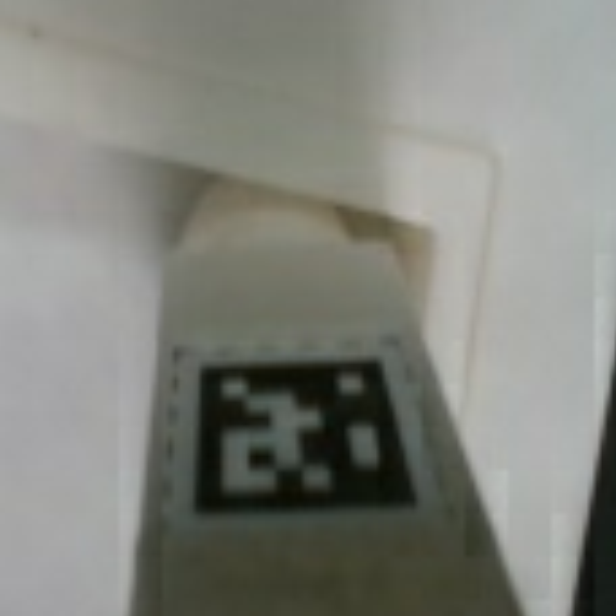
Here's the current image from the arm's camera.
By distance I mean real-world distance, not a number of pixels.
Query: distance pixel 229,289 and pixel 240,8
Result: Measured in 3D, the distance from pixel 229,289 to pixel 240,8 is 0.9 in.
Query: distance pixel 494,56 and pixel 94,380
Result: Measured in 3D, the distance from pixel 494,56 to pixel 94,380 is 2.8 in.
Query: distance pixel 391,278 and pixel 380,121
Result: Measured in 3D, the distance from pixel 391,278 to pixel 380,121 is 0.5 in.
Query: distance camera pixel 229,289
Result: Along the camera's viewing axis, pixel 229,289 is 4.1 in out.
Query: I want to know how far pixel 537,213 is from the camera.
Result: Pixel 537,213 lies at roughly 4.7 in from the camera.
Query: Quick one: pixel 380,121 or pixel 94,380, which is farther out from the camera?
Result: Out of pixel 94,380 and pixel 380,121, the one further from the camera is pixel 94,380.
